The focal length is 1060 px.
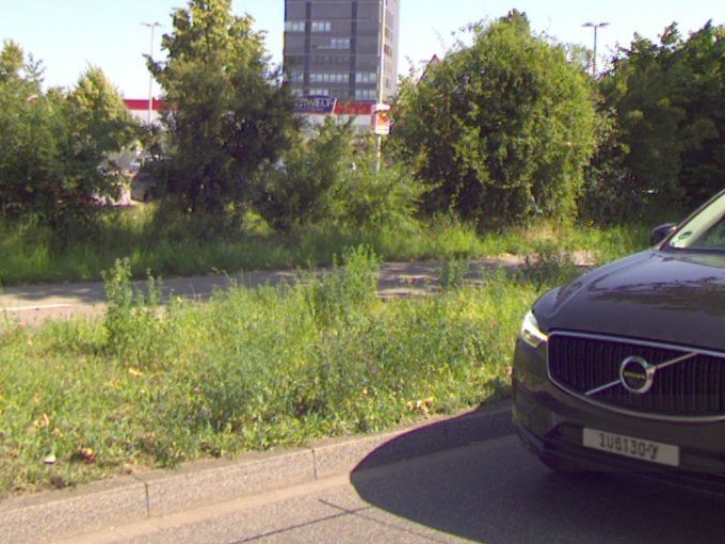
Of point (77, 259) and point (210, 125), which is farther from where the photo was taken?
point (210, 125)

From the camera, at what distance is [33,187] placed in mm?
14499

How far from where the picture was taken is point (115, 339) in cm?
743

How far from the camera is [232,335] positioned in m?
7.71

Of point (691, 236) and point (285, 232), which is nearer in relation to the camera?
point (691, 236)

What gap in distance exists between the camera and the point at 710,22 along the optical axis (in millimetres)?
28042

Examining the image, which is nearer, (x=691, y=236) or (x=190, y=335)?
(x=691, y=236)

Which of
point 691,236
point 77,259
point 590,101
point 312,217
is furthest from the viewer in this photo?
point 590,101

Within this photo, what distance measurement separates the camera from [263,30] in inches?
1021

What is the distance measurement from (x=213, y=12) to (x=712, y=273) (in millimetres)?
21196

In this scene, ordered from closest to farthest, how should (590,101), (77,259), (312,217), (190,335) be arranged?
(190,335)
(77,259)
(312,217)
(590,101)

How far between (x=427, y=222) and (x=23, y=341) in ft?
38.8

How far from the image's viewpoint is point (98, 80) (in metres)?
48.1

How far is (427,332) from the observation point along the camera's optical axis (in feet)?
22.4

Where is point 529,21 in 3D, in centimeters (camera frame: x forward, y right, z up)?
(2106, 327, 478)

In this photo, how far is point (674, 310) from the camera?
182 inches

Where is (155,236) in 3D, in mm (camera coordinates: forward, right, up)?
(15639, -3115, 517)

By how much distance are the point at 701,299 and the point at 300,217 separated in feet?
45.8

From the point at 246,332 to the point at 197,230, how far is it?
31.0ft

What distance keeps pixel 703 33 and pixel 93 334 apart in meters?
23.3

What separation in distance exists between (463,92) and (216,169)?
21.0ft

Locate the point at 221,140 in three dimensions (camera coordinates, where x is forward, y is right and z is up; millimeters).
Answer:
(17234, -2349, 2094)

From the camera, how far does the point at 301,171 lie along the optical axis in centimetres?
1835
